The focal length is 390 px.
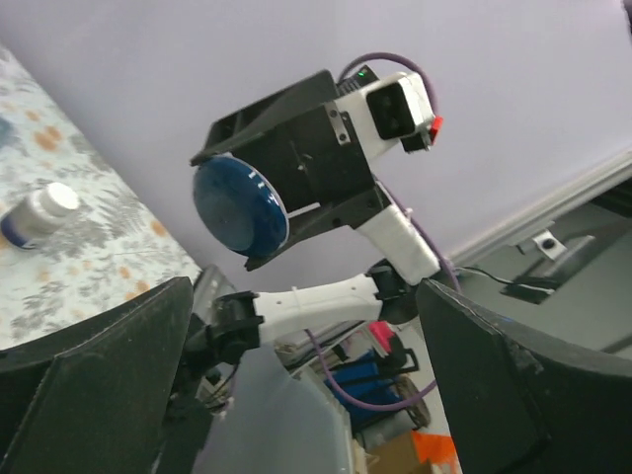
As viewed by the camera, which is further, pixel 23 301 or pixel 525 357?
pixel 23 301

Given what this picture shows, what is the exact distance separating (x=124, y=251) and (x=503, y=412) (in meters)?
0.656

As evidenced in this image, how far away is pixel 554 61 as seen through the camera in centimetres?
72.9

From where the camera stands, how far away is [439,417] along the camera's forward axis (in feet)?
8.360

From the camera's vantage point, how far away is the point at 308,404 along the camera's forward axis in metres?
0.913

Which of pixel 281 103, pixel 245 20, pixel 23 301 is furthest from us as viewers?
pixel 245 20

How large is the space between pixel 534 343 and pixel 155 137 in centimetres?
80.1

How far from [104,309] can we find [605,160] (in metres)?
0.974

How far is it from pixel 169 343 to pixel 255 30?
0.720 m

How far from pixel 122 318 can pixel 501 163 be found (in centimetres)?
84.3

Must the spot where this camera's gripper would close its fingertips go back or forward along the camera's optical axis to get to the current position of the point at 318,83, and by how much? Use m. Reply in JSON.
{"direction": "forward", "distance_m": 0.130}

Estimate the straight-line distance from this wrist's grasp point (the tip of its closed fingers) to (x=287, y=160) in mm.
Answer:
187

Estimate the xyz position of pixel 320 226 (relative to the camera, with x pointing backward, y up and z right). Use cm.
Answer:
(-30.3, 1.1, 1.0)

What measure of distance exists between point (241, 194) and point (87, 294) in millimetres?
404

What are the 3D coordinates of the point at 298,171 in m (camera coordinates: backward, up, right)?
(-0.319, 0.057, -0.008)

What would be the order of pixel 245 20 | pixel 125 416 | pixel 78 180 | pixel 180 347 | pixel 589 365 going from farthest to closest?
pixel 245 20 > pixel 78 180 > pixel 180 347 > pixel 125 416 > pixel 589 365

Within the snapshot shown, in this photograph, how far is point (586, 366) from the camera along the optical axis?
6.7 cm

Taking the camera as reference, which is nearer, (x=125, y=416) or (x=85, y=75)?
(x=125, y=416)

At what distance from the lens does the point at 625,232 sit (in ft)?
2.165

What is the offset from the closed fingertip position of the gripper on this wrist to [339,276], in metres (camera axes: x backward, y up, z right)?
(-0.757, -0.065, 0.074)

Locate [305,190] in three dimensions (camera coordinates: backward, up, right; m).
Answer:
(-0.325, 0.042, -0.002)

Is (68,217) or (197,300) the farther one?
(197,300)

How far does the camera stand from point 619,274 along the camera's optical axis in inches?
119.85

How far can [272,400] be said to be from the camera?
2.553 feet

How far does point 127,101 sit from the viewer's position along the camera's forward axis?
74.1cm

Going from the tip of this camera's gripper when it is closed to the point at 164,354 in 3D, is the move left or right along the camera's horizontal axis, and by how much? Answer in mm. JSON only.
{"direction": "left", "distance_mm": 44}

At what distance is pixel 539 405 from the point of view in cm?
7.2
